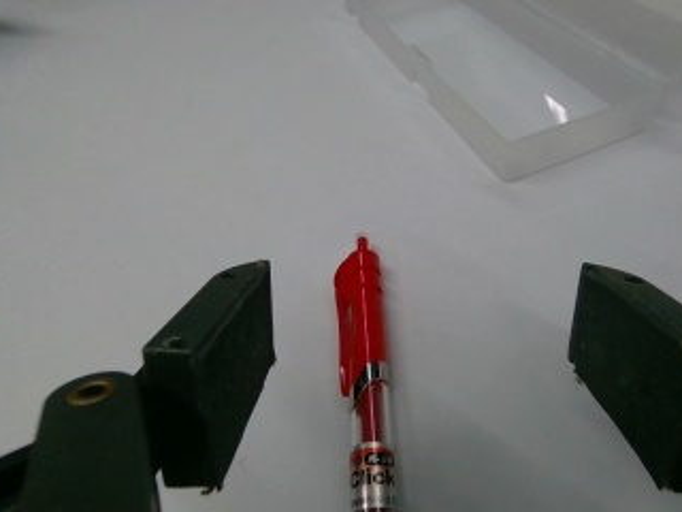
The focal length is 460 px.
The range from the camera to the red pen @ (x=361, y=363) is 13.3 centimeters.
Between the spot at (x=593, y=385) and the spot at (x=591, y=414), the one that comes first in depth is the spot at (x=593, y=385).
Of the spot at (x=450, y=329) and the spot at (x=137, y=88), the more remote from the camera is the spot at (x=137, y=88).
